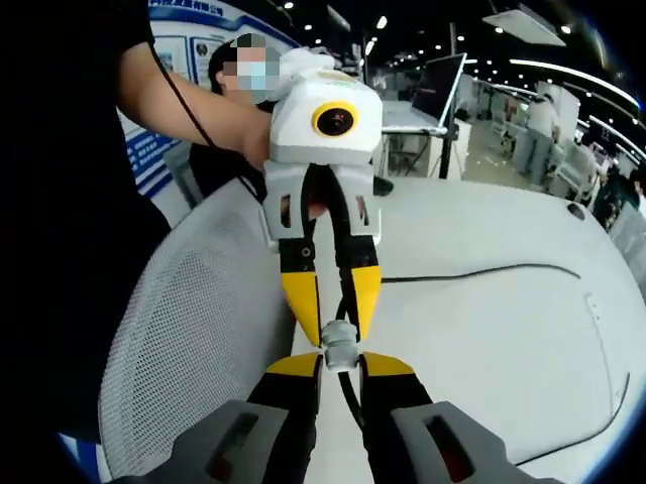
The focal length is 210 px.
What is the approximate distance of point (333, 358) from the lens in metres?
0.108

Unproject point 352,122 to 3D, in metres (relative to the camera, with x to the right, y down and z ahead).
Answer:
(0.012, -0.079, 0.114)

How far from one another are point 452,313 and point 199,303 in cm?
32.1

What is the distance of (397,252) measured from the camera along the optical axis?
34.6cm

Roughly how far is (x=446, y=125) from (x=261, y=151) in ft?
2.002

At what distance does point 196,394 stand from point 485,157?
12.867 ft

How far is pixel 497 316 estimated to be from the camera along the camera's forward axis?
0.761 ft

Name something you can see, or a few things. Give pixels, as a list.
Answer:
- black cable (349,389)

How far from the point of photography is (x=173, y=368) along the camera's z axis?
14.1cm

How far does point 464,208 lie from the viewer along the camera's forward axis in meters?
0.426

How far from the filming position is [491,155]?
2.635 m

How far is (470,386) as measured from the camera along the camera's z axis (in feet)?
0.568

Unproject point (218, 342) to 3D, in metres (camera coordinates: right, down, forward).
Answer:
(-0.130, 0.105, 0.203)

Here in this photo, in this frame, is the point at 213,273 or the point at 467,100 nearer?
the point at 213,273

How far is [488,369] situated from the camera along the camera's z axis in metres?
0.182

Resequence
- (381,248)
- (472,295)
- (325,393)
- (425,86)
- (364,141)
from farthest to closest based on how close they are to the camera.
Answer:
(425,86) → (381,248) → (472,295) → (325,393) → (364,141)

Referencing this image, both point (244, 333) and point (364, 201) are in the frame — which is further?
point (244, 333)

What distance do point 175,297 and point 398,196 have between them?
0.476 m
